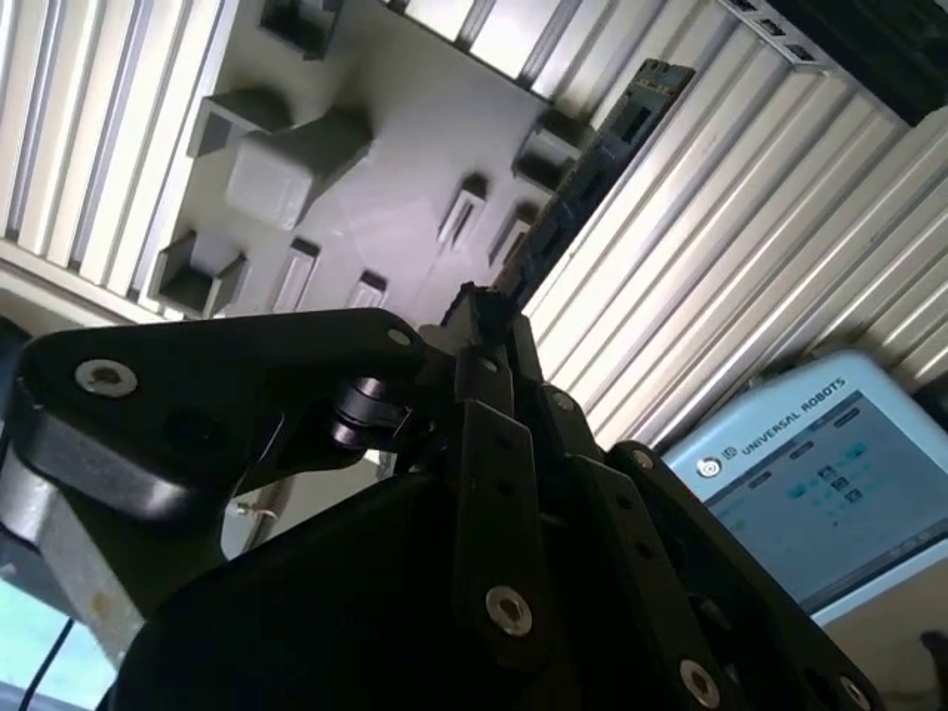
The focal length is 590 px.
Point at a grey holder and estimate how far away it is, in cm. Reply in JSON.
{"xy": [231, 114], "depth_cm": 29.7}
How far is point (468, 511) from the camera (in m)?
0.074
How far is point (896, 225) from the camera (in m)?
0.357
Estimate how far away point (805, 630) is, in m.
0.085
